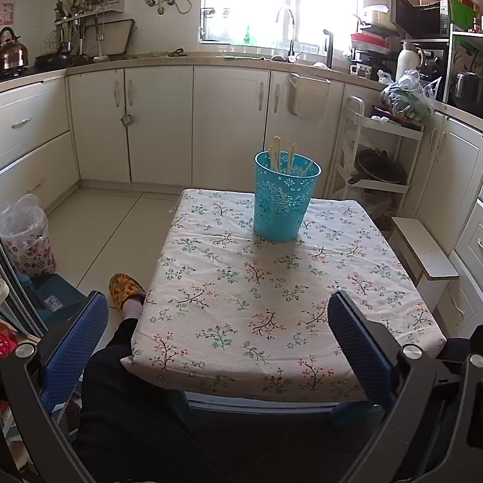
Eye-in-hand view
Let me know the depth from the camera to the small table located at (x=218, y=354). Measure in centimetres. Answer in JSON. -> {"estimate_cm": 32.9}
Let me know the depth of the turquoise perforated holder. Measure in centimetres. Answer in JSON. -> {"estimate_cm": 49.0}
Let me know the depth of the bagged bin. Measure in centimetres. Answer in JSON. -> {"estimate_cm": 80.1}
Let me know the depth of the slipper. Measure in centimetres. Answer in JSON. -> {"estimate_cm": 90.3}
